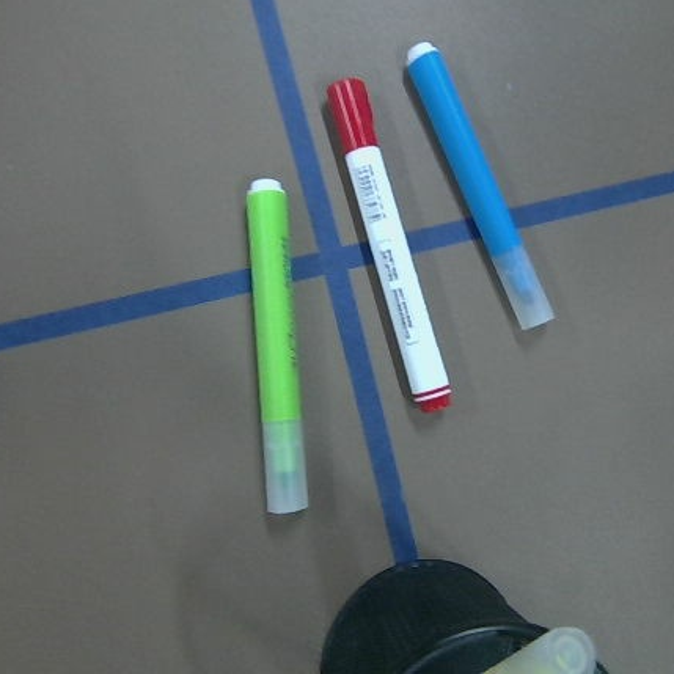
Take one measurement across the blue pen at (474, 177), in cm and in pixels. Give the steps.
True span ≈ 13.1 cm
Endpoints: (416, 44), (538, 324)
Span in the image = sqrt((538 - 416)^2 + (324 - 44)^2) = 305 px
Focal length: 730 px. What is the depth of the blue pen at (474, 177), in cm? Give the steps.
Distance from the camera = focal length * true span / span in the image = 730 * 13.1 / 305 = 31.4 cm
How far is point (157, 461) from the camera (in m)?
0.284
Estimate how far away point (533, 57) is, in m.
0.338
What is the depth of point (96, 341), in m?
0.286
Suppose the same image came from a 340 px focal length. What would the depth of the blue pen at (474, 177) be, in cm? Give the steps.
Distance from the camera = focal length * true span / span in the image = 340 * 13.1 / 305 = 14.6 cm
